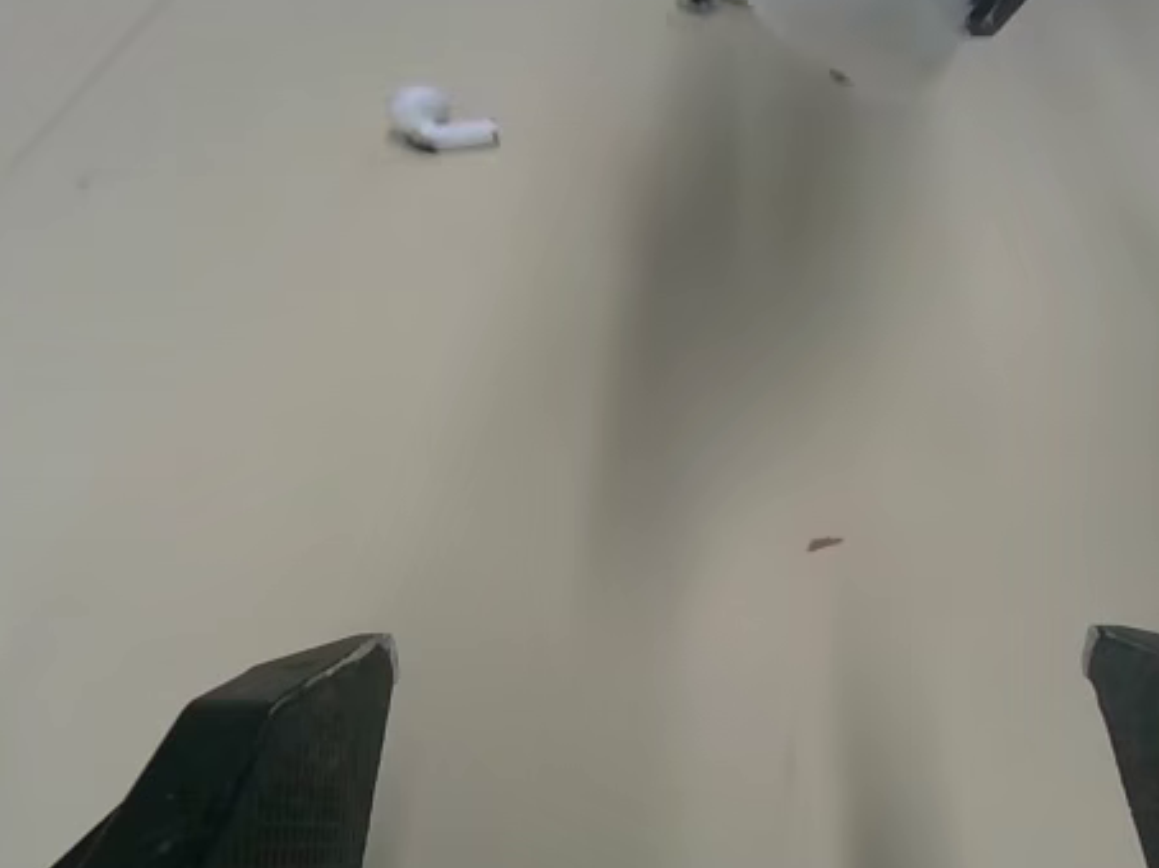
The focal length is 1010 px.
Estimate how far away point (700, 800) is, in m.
0.167
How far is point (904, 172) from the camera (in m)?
0.267
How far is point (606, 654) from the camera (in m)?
0.182
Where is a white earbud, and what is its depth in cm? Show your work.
Position in the image: (419, 111)
Opposite edges: (391, 98), (475, 146)
Size in the image = √((475 − 391)² + (146 − 98)²) = 97 px
Real size ≈ 2.8 cm
Depth = focal length × real size / size in the image = 1010 × 2.8 / 97 = 29.2 cm
